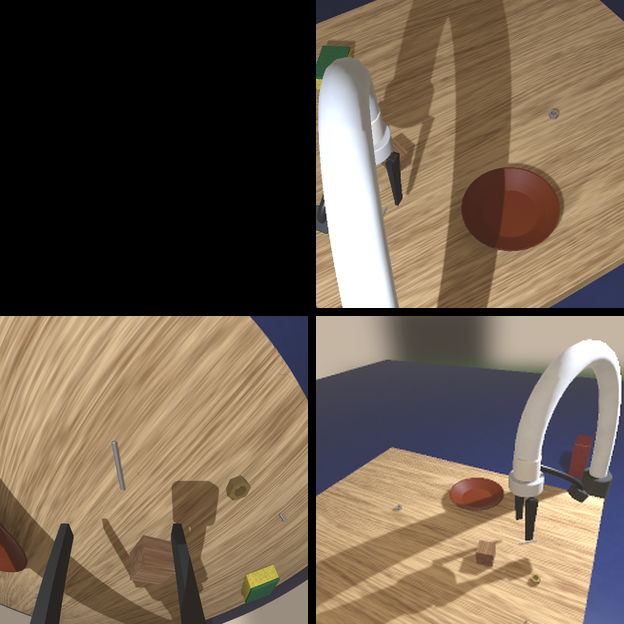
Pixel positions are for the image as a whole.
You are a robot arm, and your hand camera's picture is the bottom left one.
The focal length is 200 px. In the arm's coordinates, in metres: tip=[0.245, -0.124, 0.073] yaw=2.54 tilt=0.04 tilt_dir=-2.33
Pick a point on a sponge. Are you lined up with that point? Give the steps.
Sponge: pixel (259, 584)
Spot straight below the gripper: (122, 484)
Gap right in the picture: about 0.224 m
Gap up in the picture: about -0.214 m
Picture right, in the arm's axes = (cos(yaw), sin(yaw)) = (cos(2.54), sin(2.54)) = (-0.824, 0.566)
Picture up, in the arm's axes = (-sin(yaw), cos(yaw)) = (-0.566, -0.824)
Move = gap right * picture right + gap up * picture up = 0.224 * (-0.824, 0.566) + (-0.214) * (-0.566, -0.824) = (-0.063, 0.303) m
Goal = tip + move = (0.245, -0.124) + (-0.063, 0.303) = (0.182, 0.179) m
Distance to move = sqrt((-0.063)^2 + 0.303^2) = 0.309 m
Lined up (within 0.02 m)? 0.309 >= 0.02, so no
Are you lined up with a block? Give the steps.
Block: pixel (151, 560)
Spot straight below the gripper: (122, 484)
Gap right in the picture: about 0.025 m
Gap up in the picture: about -0.075 m
Picture right, in the arm's axes = (cos(yaw), sin(yaw)) = (cos(2.54), sin(2.54)) = (-0.824, 0.566)
Picture up, in the arm's axes = (-sin(yaw), cos(yaw)) = (-0.566, -0.824)
Move = gap right * picture right + gap up * picture up = 0.025 * (-0.824, 0.566) + (-0.075) * (-0.566, -0.824) = (0.022, 0.076) m
Goal = tip + move = (0.245, -0.124) + (0.022, 0.076) = (0.267, -0.048) m
Distance to move = sqrt(0.022^2 + 0.076^2) = 0.079 m
Lined up (within 0.02 m)? 0.079 >= 0.02, so no
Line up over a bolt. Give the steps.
Bolt: pixel (283, 518)
Spot straight below the gripper: (122, 484)
Gap right in the picture: about 0.197 m
Gap up in the picture: about -0.063 m
Picture right, in the arm's axes = (cos(yaw), sin(yaw)) = (cos(2.54), sin(2.54)) = (-0.824, 0.566)
Picture up, in the arm's axes = (-sin(yaw), cos(yaw)) = (-0.566, -0.824)
Move = gap right * picture right + gap up * picture up = 0.197 * (-0.824, 0.566) + (-0.063) * (-0.566, -0.824) = (-0.127, 0.163) m
Goal = tip + move = (0.245, -0.124) + (-0.127, 0.163) = (0.118, 0.039) m
Distance to move = sqrt((-0.127)^2 + 0.163^2) = 0.207 m
Lined up to begin with (within 0.02 m)? 0.207 >= 0.02, so no
